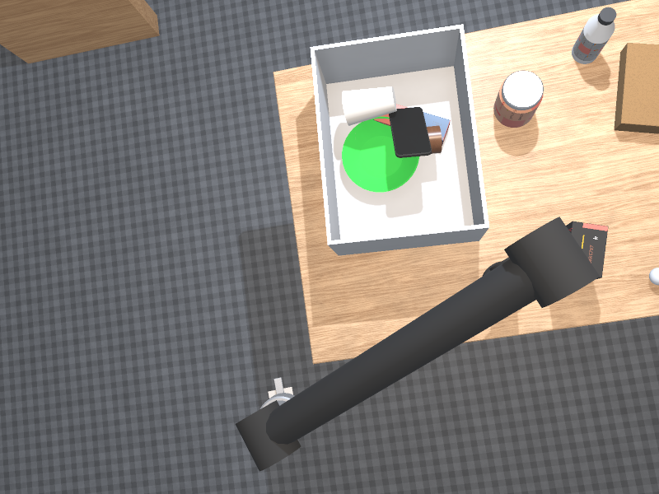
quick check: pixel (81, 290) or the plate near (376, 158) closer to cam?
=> The plate near (376, 158).
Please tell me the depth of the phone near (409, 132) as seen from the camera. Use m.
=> Roughly 1.19m.
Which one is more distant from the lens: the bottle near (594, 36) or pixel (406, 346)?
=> The bottle near (594, 36).
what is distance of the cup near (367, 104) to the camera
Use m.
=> Roughly 1.20m.
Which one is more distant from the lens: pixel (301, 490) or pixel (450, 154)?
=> Pixel (301, 490).
